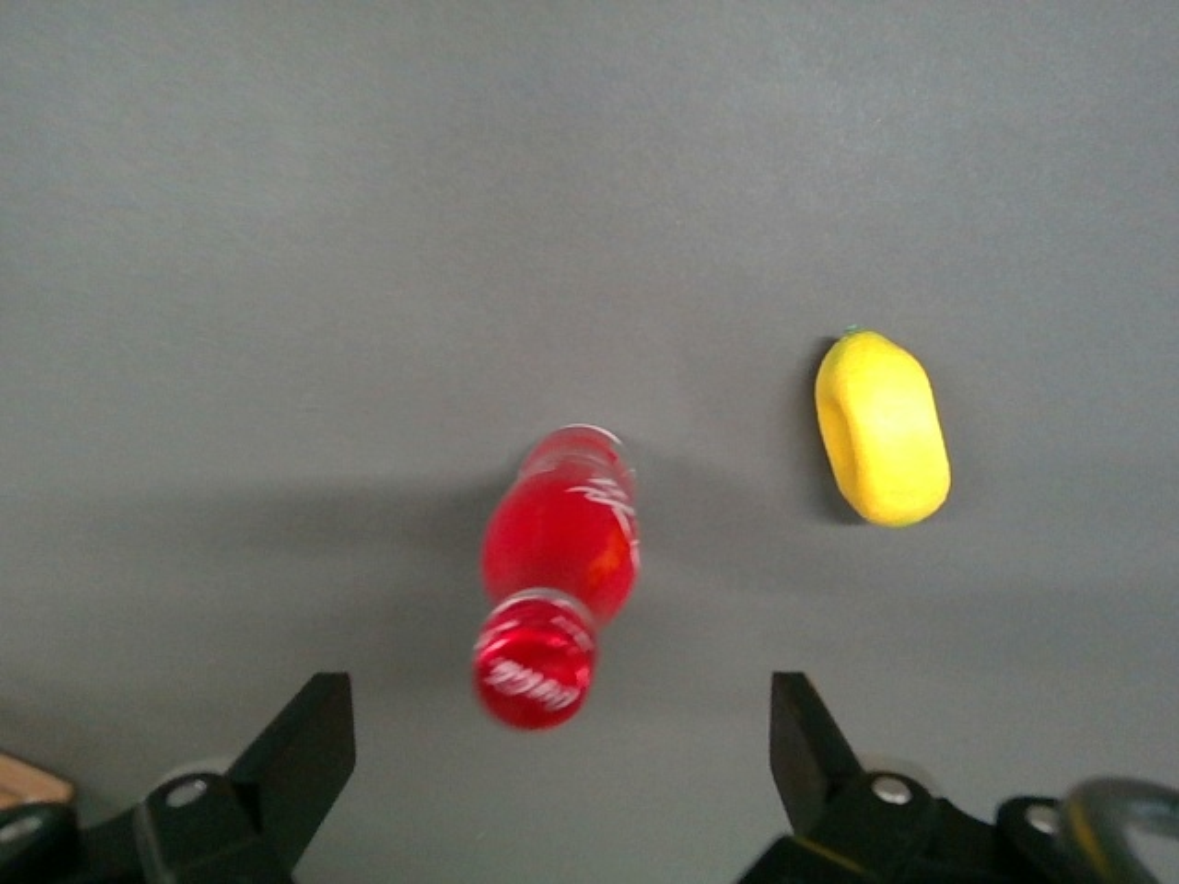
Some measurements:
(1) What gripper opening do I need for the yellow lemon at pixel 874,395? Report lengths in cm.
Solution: Looks like 4.7cm.
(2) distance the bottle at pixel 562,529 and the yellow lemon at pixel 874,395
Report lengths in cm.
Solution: approx 15.2cm
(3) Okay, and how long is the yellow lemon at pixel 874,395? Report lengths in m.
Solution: close to 0.084m
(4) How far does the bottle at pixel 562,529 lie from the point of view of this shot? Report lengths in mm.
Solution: The bottle at pixel 562,529 sits about 203mm away.
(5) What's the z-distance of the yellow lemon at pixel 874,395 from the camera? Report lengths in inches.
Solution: Close to 11.2in.
